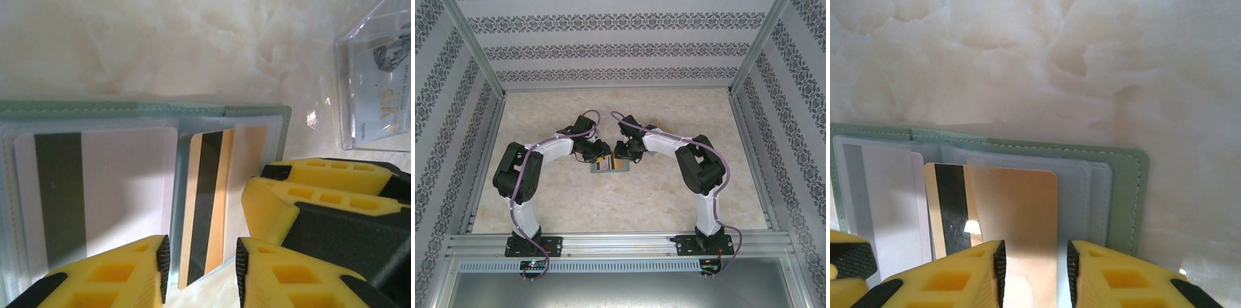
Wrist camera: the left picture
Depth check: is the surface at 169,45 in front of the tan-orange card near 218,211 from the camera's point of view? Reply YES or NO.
YES
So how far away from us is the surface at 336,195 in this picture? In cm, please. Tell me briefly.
Close to 10.2 cm.
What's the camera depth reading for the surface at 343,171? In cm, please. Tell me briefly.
That's 13.0 cm.
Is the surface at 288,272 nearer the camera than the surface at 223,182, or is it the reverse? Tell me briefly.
The surface at 288,272 sits closer.
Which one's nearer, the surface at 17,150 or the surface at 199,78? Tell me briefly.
The nearer one is the surface at 17,150.
